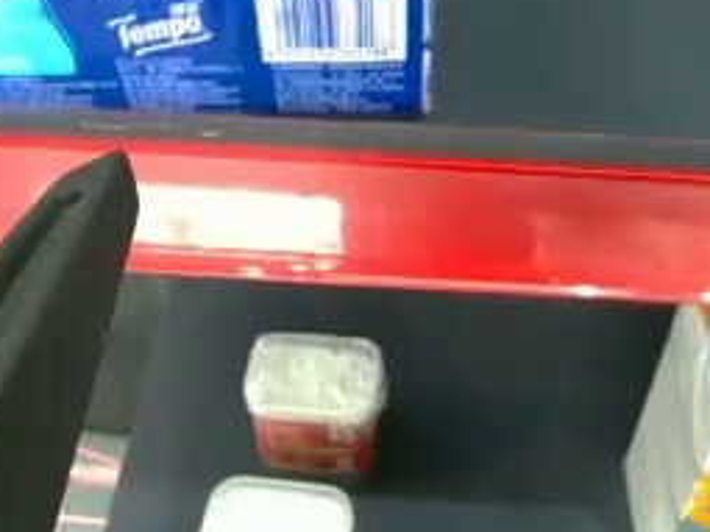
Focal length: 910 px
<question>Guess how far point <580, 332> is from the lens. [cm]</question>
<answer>Approx. 72 cm</answer>
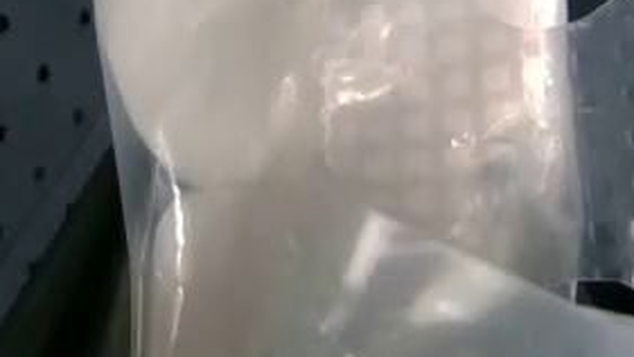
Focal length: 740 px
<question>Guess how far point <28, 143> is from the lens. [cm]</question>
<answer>Approx. 25 cm</answer>
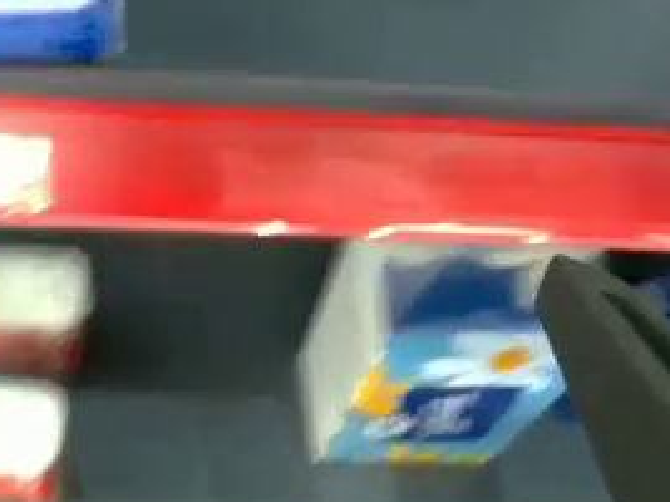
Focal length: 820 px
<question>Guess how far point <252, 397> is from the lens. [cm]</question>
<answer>Approx. 66 cm</answer>
